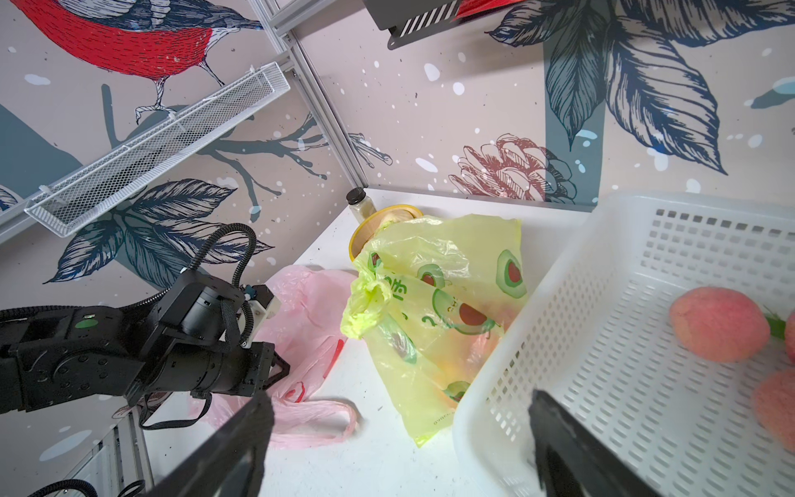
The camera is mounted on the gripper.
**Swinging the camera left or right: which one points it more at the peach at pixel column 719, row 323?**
right

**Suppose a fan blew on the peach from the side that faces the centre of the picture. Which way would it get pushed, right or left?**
right

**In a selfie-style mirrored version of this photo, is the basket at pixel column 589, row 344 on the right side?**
no

